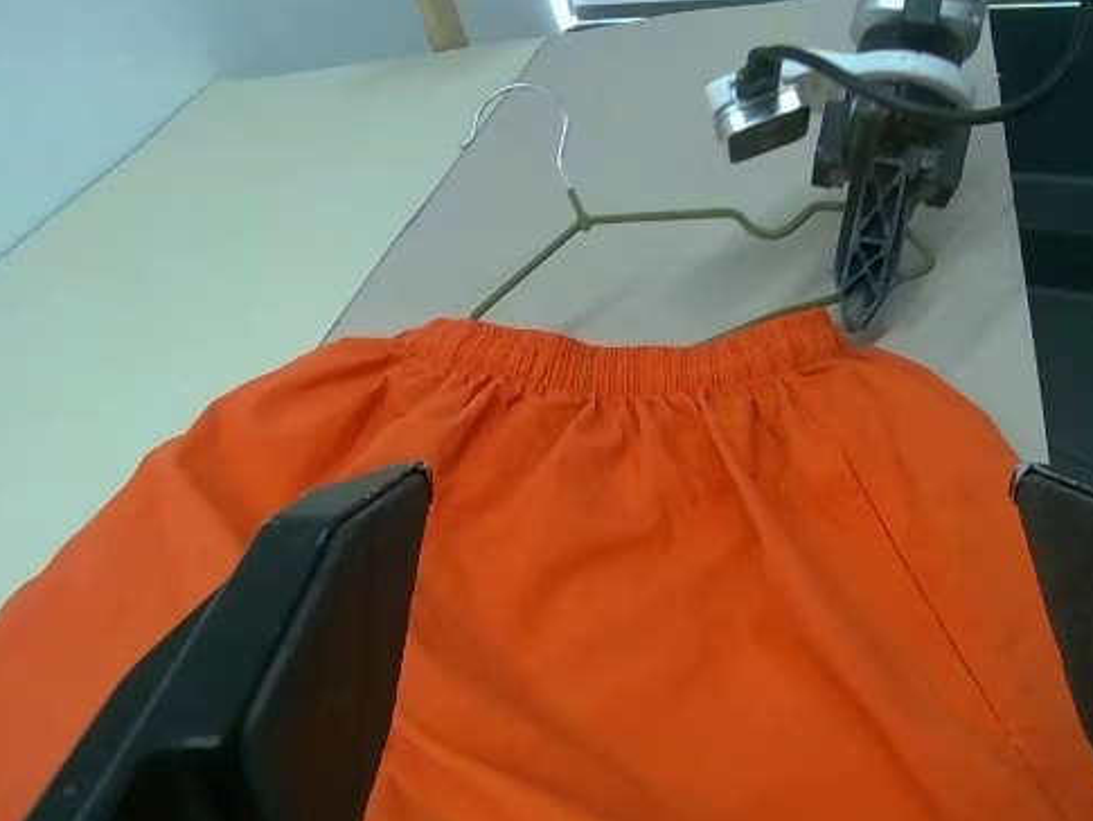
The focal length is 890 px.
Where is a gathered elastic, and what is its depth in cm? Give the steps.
Pixel: (532, 357)
Opposite edges: (436, 361), (848, 349)
Span in the image = sqrt((848 - 436)^2 + (361 - 349)^2) = 412 px
True span: about 19.6 cm
Depth = focal length * true span / span in the image = 890 * 19.6 / 412 = 42.3 cm
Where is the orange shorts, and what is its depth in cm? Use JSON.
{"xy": [733, 684], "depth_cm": 29.4}
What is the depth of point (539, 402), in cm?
40.9
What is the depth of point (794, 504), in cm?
33.6
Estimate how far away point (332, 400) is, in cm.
42.1
